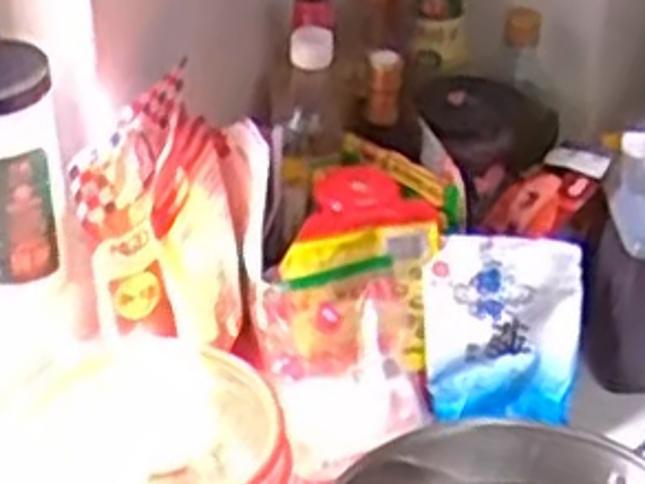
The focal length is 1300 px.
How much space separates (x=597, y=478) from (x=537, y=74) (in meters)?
0.37

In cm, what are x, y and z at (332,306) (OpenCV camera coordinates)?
(0.7, 4.6, 94.7)

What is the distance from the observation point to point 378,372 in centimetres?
94.0

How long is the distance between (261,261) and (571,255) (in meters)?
0.23

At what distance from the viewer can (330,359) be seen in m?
0.95

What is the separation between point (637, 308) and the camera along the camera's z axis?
96.6 cm

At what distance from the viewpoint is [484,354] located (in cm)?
96.6

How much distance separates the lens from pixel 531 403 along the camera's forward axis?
962mm

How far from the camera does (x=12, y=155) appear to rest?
939 millimetres

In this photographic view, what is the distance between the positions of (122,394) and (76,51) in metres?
0.25

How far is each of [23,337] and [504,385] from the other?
36.2 centimetres

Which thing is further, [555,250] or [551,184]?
[551,184]

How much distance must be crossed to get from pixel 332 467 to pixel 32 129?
0.32 meters

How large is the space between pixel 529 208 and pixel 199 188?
0.887ft

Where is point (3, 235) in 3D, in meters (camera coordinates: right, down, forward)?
(-0.224, -0.005, 0.923)

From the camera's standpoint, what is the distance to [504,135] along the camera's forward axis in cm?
105.1

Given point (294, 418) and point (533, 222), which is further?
point (533, 222)

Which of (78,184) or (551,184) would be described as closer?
(78,184)

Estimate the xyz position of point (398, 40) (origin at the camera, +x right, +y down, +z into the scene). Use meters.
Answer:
(0.065, -0.172, 1.110)

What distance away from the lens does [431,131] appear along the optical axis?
3.342 ft

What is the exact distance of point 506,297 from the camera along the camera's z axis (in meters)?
0.95
